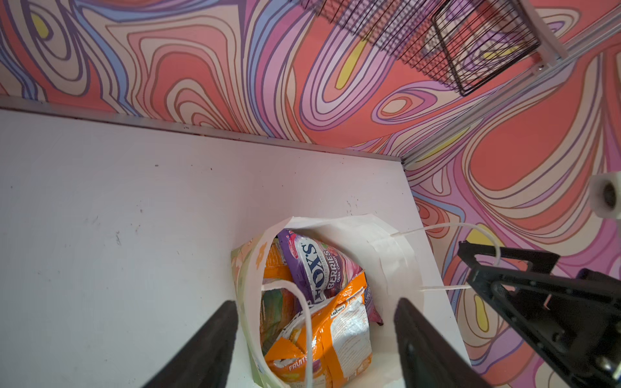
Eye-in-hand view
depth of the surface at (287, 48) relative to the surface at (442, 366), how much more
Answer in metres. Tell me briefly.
0.344m behind.
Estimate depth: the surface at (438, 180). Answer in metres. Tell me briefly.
0.775m, roughly.
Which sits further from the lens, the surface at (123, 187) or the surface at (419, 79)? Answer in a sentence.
I think the surface at (419, 79).
